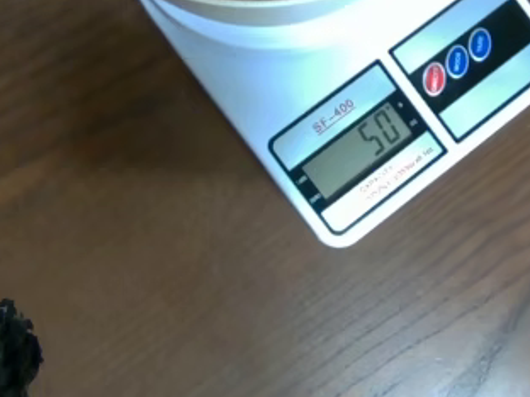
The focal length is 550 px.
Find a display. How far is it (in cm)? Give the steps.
Location: (379, 133)
Edges: (314, 183), (401, 117)
Size in pixels = sqrt((401 - 314)^2 + (183 - 117)^2) = 109 px
Physical size: about 5.1 cm
Distance = focal length * physical size / size in pixels = 550 * 5.1 / 109 = 25.7 cm
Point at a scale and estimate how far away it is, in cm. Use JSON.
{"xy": [383, 85], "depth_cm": 26.1}
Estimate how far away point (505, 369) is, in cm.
25.9
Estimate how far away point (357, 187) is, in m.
0.256
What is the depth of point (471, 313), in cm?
26.3
